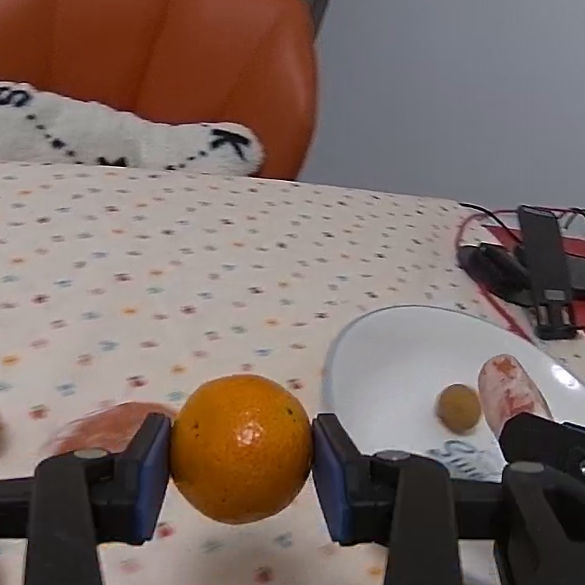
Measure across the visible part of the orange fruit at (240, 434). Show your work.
Real size: about 3.6 cm
Endpoints: (240, 374), (240, 523)
Size in pixels = 523 - 374 = 149 px
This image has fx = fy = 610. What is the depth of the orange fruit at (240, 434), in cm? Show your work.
Distance = focal length * real size / size in pixels = 610 * 3.6 / 149 = 14.7 cm
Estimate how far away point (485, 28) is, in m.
1.187
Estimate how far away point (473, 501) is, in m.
0.097
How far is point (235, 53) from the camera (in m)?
0.756
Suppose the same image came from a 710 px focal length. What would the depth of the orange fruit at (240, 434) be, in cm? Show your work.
Distance = focal length * real size / size in pixels = 710 * 3.6 / 149 = 17.2 cm
